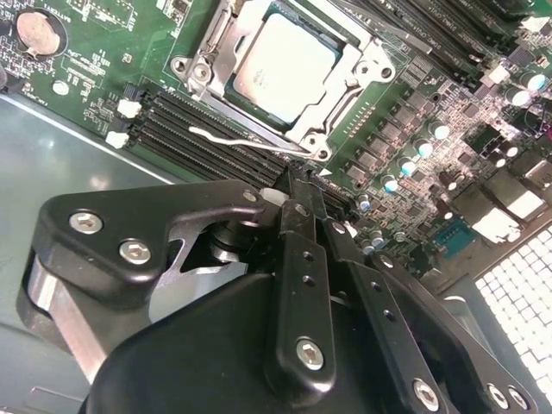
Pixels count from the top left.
Pixel <447, 231> or pixel <404, 47>, farther from camera?
pixel <447, 231>

Measure the straight-line distance from pixel <439, 134> to pixel <83, 17>. Give it in m. Number only.
0.196

distance from pixel <447, 222> to pixel <20, 86>, in m? Number only.
0.272

Can you measure pixel <447, 231> to pixel <101, 84>, in m? Number only.
0.233

Is pixel <447, 222> or pixel <439, 134> the nearer one?
pixel <439, 134>

Distance of pixel <20, 86> from camera < 0.4m?
Yes.

How far off is pixel <83, 17> from whoever took this picture, in m? Number only.
0.170

